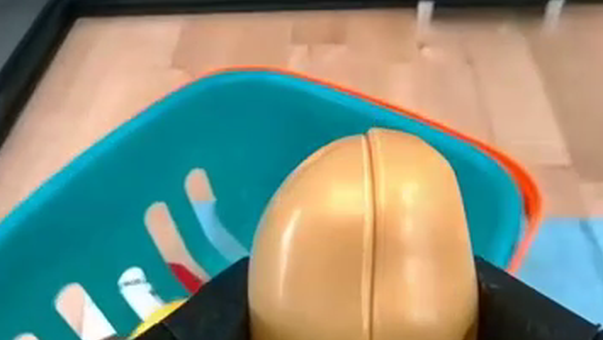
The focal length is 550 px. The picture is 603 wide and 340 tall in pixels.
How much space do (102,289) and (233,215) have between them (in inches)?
2.97

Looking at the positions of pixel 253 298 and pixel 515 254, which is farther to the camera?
pixel 515 254

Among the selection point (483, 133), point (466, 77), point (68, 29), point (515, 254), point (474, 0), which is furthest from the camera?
point (68, 29)

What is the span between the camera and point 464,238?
0.086m

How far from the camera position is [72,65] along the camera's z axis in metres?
0.447

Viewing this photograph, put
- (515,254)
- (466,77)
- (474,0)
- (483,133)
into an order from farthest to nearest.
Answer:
(474,0) → (466,77) → (483,133) → (515,254)

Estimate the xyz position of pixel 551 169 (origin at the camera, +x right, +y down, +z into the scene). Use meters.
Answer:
(0.154, 0.000, 0.336)

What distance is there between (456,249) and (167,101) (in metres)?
0.184

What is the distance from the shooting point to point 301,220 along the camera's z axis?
0.082 meters

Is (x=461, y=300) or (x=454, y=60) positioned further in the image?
(x=454, y=60)

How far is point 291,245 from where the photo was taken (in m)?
0.082

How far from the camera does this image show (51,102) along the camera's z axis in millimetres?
415

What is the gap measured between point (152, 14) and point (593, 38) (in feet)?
1.203

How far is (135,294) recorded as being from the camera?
260mm

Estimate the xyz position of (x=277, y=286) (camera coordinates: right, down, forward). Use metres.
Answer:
(-0.003, 0.017, 0.081)

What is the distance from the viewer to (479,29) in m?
0.445

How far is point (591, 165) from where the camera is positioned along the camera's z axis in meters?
0.336

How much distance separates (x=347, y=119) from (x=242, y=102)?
50mm

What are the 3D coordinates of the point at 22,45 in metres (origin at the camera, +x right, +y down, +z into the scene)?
(-0.222, -0.099, 0.444)

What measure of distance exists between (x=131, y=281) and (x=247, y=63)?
0.733 ft

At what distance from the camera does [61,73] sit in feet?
1.444

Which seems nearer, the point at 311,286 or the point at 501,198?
the point at 311,286

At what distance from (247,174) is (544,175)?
0.184 meters
